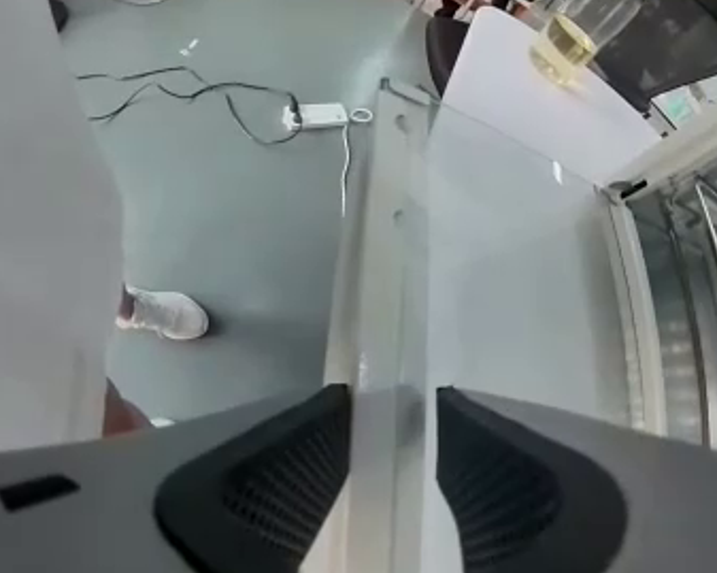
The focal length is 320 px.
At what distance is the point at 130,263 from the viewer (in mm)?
775

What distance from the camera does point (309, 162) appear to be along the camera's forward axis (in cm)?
97.6

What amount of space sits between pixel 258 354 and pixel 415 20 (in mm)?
1857

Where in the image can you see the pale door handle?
(384, 314)

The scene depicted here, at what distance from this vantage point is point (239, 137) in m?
0.926

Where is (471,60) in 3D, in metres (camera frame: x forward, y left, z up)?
(0.248, -0.108, 0.217)

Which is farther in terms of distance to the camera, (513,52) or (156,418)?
(156,418)

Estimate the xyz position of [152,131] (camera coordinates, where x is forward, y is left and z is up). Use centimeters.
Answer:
(84.8, 66.6, 46.2)

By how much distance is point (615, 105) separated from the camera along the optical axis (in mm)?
317

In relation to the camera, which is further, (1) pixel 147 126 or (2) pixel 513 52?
(1) pixel 147 126

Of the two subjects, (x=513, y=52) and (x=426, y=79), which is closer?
(x=513, y=52)

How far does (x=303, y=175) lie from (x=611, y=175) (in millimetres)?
863

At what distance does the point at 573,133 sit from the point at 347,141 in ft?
2.922

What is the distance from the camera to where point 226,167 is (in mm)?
896

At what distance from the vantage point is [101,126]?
0.796 metres

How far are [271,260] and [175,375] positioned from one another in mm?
391

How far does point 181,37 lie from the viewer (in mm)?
936

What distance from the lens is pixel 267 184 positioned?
36.39 inches
